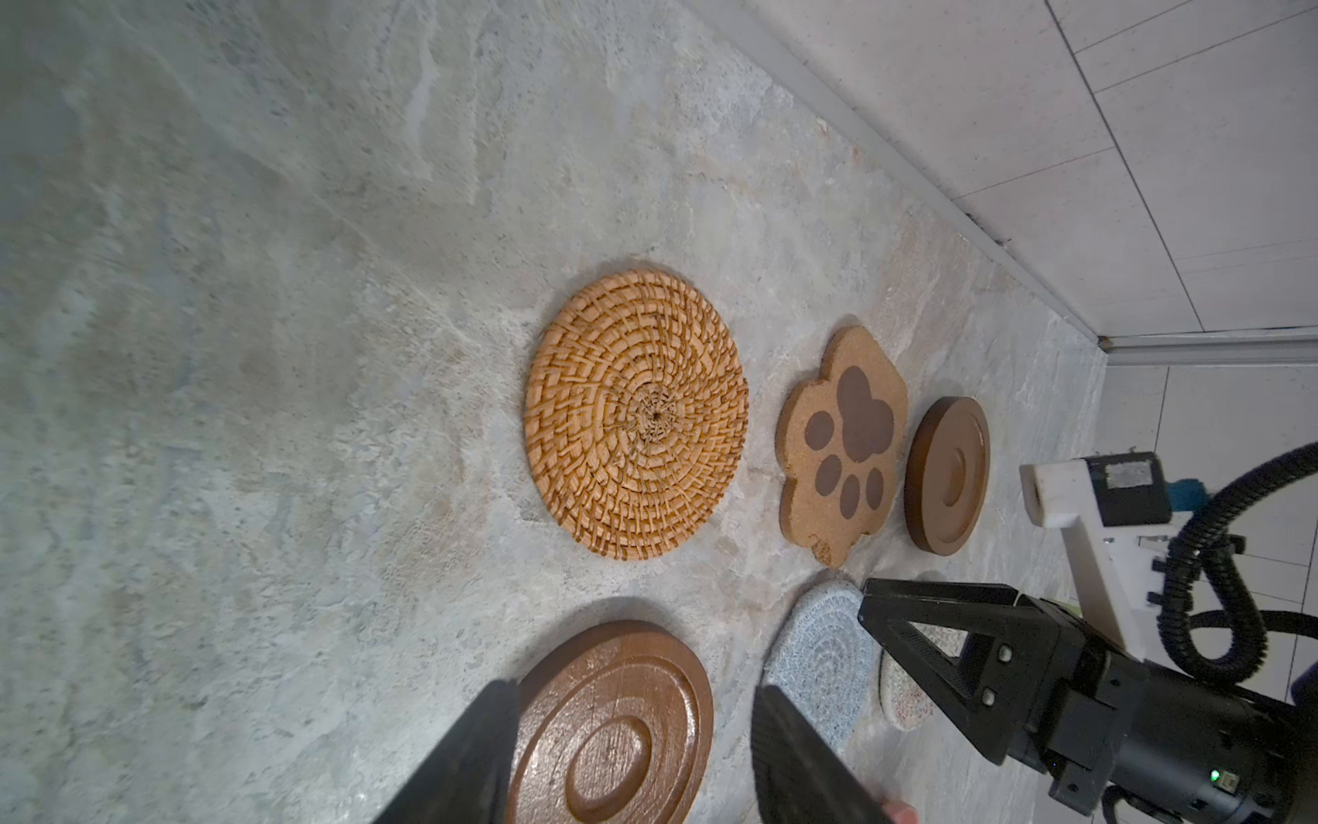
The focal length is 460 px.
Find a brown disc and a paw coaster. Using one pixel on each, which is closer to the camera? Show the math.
Brown disc: pixel (949, 448), depth ~ 33.2 cm
Paw coaster: pixel (844, 413), depth ~ 25.9 cm
Comparison: 25.9 < 33.2
Answer: paw coaster
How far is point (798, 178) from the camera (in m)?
0.229
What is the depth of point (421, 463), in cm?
14.5
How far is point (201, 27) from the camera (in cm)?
10.8
